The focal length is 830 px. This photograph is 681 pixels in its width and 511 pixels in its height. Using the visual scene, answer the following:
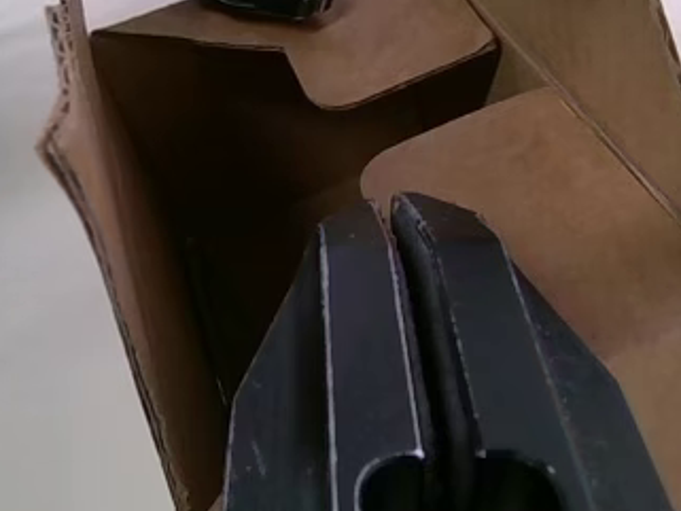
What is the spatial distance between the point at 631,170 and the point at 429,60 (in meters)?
0.04

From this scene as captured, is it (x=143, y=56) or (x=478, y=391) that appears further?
(x=143, y=56)

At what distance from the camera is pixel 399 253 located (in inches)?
3.46

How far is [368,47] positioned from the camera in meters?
0.14

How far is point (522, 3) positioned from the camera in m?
0.12

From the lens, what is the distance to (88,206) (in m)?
0.08

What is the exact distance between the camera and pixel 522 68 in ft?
0.43

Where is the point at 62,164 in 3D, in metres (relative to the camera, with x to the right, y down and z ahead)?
(-0.027, -0.009, 0.081)

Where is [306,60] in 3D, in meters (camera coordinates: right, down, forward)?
(-0.006, -0.032, 0.134)

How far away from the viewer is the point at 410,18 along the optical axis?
13.9 cm

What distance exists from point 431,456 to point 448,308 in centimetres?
1.3

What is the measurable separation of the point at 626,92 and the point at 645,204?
1.5 cm

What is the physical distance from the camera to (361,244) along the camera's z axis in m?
0.08

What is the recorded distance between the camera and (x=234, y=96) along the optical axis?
6.20 inches

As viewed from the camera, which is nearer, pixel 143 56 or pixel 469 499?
pixel 469 499

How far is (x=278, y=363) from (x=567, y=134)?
0.210ft

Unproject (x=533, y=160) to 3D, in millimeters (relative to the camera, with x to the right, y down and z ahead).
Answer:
(26, -13, 112)

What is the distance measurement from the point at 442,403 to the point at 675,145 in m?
0.06

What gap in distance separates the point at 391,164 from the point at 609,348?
4.1 cm

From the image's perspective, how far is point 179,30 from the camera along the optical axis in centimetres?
14.3
